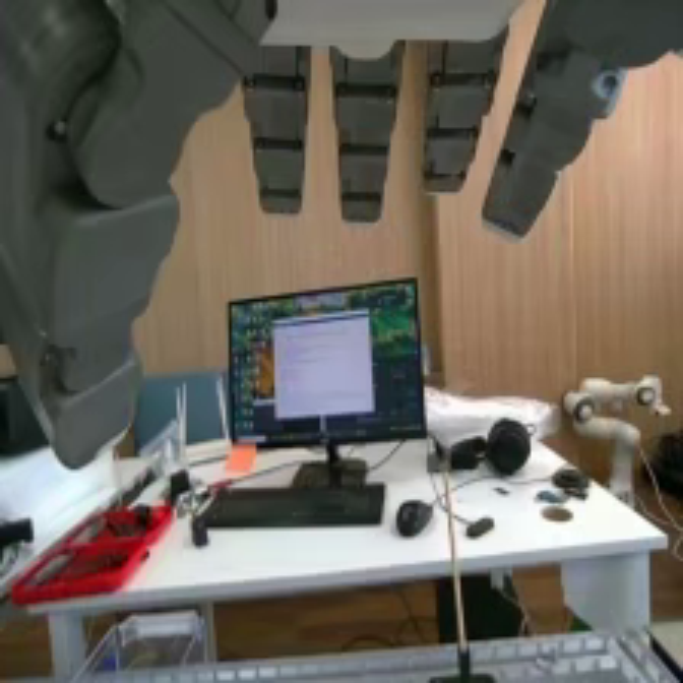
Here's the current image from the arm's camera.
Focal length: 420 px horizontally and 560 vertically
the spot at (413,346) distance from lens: 108.8 centimetres
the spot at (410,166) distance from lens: 274.3 centimetres
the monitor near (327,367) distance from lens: 112.2 centimetres
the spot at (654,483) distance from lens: 258.5 centimetres
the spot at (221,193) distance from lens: 273.8 centimetres
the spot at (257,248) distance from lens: 274.3 centimetres
